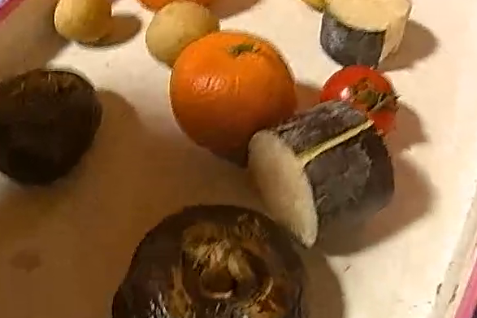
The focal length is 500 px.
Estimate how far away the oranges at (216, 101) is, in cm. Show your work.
Physical size ~ 3.8 cm
Opposite edges: (184, 131), (275, 47)
Size in pixels = sqrt((275 - 184)**2 + (131 - 47)**2) = 124 px
Depth = focal length * physical size / size in pixels = 500 * 3.8 / 124 = 15.3 cm
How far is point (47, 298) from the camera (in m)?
0.144
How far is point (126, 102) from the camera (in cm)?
18.0
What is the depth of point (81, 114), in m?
0.154
